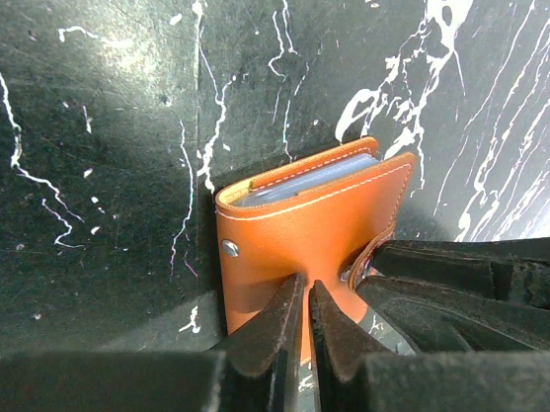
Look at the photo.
In this image, the depth of the card holder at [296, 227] is roughly 12.6cm.
Compared with the fingertips, the card holder sits off to the side by 0.2cm to the left.
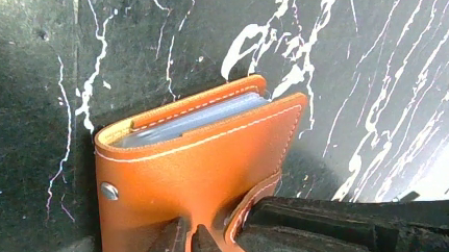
In this image, the depth of the holder at [189, 158] is roughly 12.5cm.
Compared with the fingertips, the holder at [189, 158] sits off to the side by 0.1cm to the right.
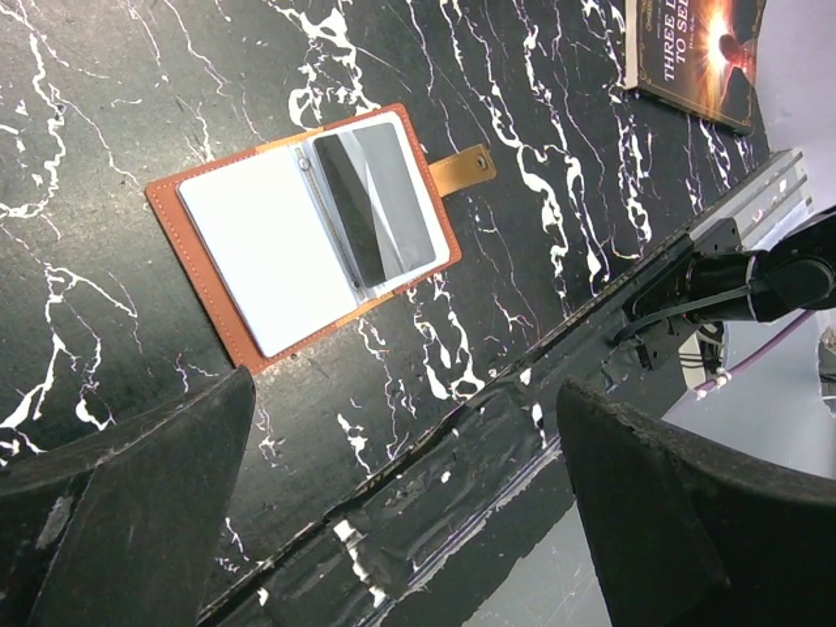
In this image, the depth of the card holder at [203, 268] is roughly 24.7cm.
Compared with the fingertips, the card holder at [203, 268] sits off to the side by 9.8cm to the left.
